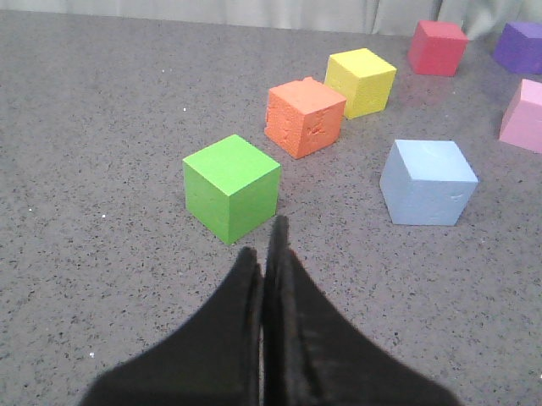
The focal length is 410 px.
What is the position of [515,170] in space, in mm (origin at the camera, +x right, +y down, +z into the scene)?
(275, -16, 472)

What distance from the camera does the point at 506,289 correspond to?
350 mm

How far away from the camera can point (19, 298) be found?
310 mm

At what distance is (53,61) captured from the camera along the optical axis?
22.65 inches

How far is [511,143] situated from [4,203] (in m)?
0.55

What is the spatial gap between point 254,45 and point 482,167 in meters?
0.38

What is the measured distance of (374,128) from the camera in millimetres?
514

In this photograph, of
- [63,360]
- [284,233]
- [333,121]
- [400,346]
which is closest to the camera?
[284,233]

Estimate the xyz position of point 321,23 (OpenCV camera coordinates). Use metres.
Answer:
(0.086, -0.279, 0.723)

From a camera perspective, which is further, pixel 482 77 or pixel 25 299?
pixel 482 77

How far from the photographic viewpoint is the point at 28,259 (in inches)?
13.21

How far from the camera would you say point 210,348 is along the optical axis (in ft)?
0.22

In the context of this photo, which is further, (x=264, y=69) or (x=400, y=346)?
(x=264, y=69)

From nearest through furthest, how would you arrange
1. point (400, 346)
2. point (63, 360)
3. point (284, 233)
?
point (284, 233) → point (63, 360) → point (400, 346)

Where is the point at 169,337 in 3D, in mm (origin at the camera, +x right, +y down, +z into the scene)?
(-18, 27, 72)

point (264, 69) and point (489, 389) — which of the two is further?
point (264, 69)

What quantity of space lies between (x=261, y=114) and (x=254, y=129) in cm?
3.5

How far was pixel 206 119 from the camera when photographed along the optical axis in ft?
1.64

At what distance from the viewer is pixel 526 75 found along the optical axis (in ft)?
2.15

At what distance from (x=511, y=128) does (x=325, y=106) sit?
9.45 inches

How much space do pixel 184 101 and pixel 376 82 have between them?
0.24 meters

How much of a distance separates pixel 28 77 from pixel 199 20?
0.29 m

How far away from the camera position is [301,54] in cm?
64.9
